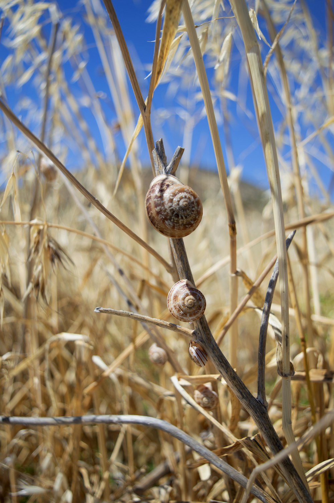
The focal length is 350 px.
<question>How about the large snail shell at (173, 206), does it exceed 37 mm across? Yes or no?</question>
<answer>No</answer>
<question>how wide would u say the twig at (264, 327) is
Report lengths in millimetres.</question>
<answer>2</answer>
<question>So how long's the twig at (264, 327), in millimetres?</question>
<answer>49</answer>
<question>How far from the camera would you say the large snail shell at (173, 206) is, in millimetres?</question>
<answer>87</answer>
